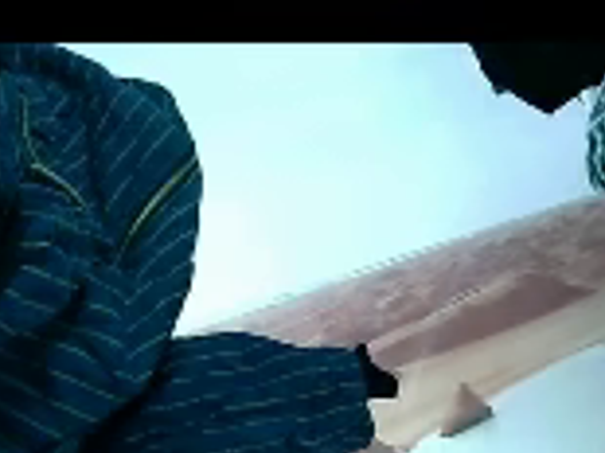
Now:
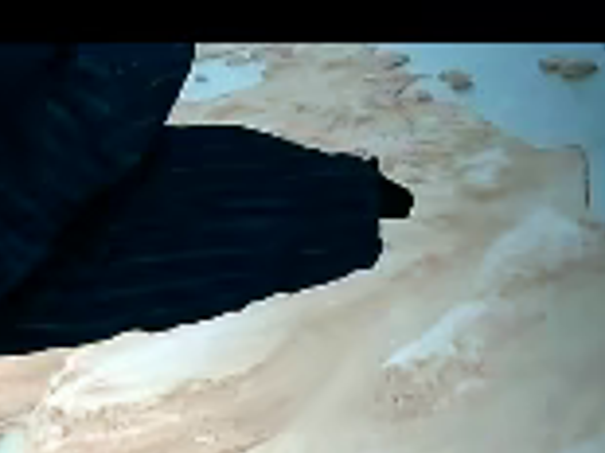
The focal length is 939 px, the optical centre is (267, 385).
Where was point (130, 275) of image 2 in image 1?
out of view
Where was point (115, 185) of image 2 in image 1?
[130, 403]
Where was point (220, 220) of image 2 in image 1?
[226, 422]
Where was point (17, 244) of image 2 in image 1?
out of view
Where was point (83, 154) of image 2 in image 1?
[100, 384]
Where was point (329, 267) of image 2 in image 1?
[330, 451]
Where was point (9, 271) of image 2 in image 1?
out of view
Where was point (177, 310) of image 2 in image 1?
out of view
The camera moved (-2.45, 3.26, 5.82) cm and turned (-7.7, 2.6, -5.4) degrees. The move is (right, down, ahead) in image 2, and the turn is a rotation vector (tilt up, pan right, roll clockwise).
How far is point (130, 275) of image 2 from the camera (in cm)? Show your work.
Same point in image 1: out of view, so can't triangulate
Estimated depth ≈ 50.6 cm
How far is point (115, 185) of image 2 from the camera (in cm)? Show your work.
Same point in image 1: (130, 403)
Lens distortion: small
Corrected for the turn = (130, 403) rotated by (7.7, -2.6, 5.4) degrees = (90, 261)
Parallax in y = 261 − 185 = 76 px
Pixels from centre = 261 − 385 = -124 px
Depth = (focal length × move down − pixels from centre × move ahead) ÷ parallax = (939 × 3.26 − (-124) × 5.82) ÷ 76 = (3061.14 − (-721.68)) ÷ 76 = 3782.82 ÷ 76 = 49.8 cm
